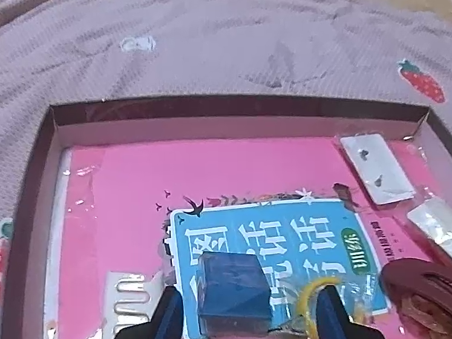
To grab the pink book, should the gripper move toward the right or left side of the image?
left
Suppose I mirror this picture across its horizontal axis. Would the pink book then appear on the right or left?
left
